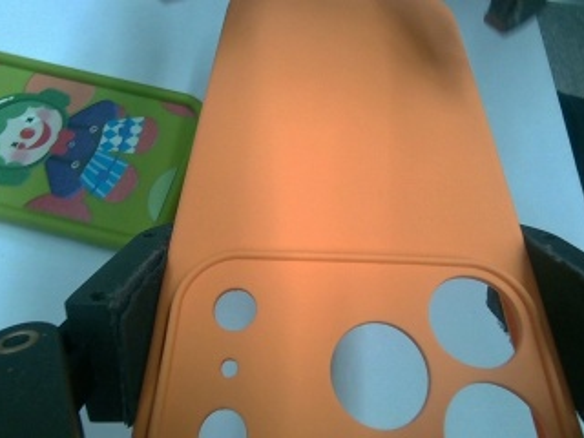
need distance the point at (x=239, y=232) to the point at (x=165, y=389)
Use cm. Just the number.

2.9

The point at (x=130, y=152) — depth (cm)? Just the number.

16.6

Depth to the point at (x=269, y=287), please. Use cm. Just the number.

6.9

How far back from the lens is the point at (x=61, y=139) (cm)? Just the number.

16.7

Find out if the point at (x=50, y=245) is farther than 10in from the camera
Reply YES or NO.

NO

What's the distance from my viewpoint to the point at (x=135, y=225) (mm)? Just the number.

154

